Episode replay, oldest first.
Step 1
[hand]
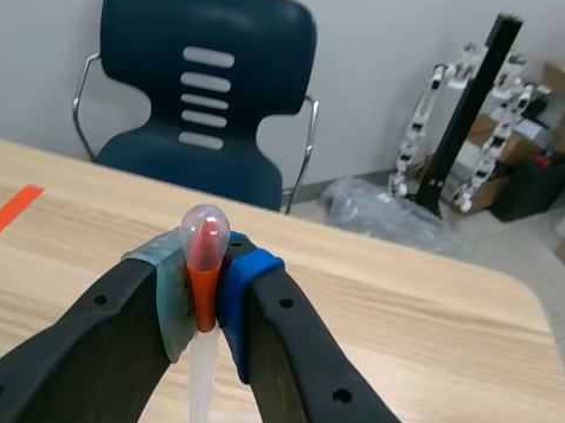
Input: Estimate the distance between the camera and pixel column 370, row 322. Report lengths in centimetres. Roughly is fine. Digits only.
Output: 41
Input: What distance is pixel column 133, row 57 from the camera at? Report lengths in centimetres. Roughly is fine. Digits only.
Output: 98
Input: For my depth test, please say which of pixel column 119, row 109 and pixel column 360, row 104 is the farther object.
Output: pixel column 360, row 104
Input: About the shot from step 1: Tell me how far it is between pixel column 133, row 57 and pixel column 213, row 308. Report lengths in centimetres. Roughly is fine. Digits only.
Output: 98
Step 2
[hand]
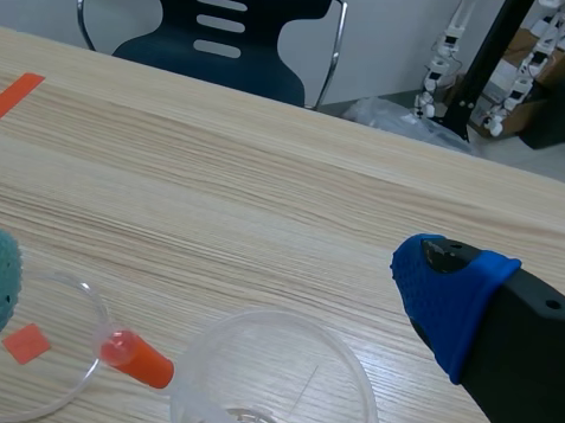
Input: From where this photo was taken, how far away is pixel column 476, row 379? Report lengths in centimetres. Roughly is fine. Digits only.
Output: 9
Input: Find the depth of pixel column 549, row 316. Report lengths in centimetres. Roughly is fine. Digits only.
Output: 7
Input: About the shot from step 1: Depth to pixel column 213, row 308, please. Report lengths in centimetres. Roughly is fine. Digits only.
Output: 12
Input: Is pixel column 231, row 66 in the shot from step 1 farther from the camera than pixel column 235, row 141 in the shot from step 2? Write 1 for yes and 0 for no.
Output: 1
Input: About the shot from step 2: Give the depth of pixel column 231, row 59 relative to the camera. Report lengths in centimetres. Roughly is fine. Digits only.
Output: 104
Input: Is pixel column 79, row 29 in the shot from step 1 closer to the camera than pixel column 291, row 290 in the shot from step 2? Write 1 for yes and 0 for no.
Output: 0
